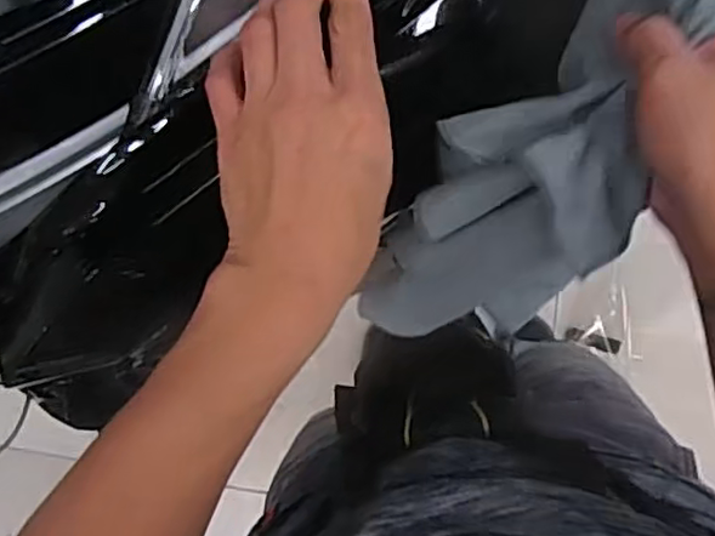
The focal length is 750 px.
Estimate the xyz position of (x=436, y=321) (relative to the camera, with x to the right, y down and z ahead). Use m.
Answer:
(0.047, 0.031, 0.482)

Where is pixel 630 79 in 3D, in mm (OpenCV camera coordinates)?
(121, -86, 344)

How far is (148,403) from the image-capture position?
0.301 m

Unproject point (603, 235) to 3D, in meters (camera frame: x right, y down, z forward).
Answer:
(0.114, -0.017, 0.367)

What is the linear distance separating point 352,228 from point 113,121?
15.1 cm

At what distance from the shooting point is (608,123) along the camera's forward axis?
14.01 inches

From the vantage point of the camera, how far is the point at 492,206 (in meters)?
0.395

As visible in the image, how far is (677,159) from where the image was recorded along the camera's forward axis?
0.325 metres

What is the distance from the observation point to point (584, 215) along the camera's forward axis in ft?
1.189

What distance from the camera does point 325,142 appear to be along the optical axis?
0.966ft

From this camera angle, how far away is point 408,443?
0.495 metres

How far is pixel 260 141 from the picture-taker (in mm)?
301

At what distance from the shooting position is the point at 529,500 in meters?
0.372
